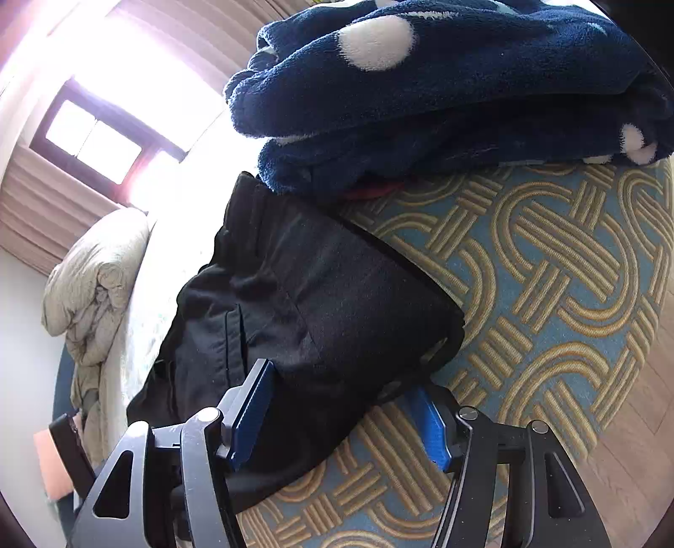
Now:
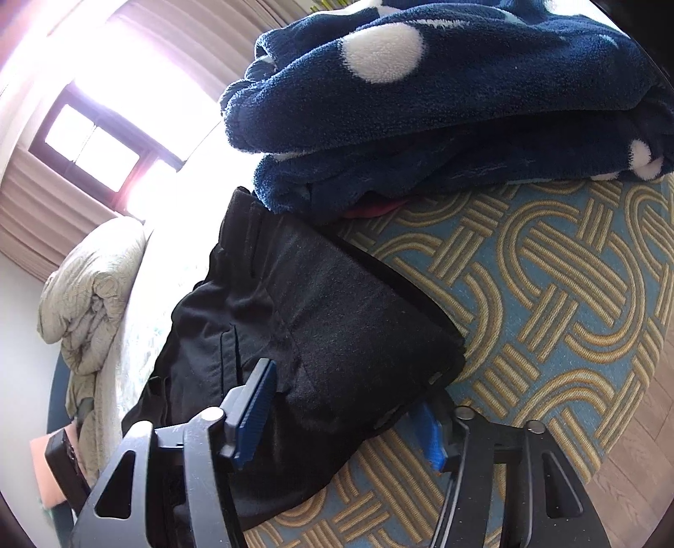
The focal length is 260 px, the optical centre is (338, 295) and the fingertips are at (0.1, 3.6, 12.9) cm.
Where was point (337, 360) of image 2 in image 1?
[342, 326]
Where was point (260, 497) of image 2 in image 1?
[260, 472]
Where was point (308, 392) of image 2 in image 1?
[314, 358]
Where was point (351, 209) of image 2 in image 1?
[351, 189]
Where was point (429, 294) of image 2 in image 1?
[425, 269]
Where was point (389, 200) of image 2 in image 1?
[386, 181]
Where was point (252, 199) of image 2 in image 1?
[256, 182]
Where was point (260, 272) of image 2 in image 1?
[265, 251]
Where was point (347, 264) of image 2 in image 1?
[350, 239]
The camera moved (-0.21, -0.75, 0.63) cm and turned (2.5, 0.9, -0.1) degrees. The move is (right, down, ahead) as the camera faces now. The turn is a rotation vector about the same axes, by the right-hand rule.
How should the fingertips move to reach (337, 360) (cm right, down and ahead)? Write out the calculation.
Same point in image 1: (342, 326)
Lens distortion: too large to triangulate
Depth ≈ 9.7 cm
Right of the camera = (x − centre x) × depth / focal length = (337 − 338) × 9.7 / 260 = 0.0 cm
Down from the camera = (y − centre y) × depth / focal length = (360 − 295) × 9.7 / 260 = 2.4 cm
From the fingertips = (right, down, depth) − fingertips = (0.0, 2.4, 9.7) − (0.1, 3.6, 12.9) = (-0.1, -1.2, -3.2) cm
If I closed now, would that point be between the fingertips? no
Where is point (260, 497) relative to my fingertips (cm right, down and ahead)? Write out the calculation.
Same point in image 1: (260, 472)
Lens distortion: too large to triangulate
Depth ≈ 12.0 cm
Right of the camera ≈ -4.9 cm
Down from the camera ≈ 12.6 cm
From the fingertips = (right, down, depth) − fingertips = (-4.9, 12.6, 12.0) − (0.1, 3.6, 12.9) = (-5.0, 9.0, -0.9) cm
If I closed now, would that point be between the fingertips? no
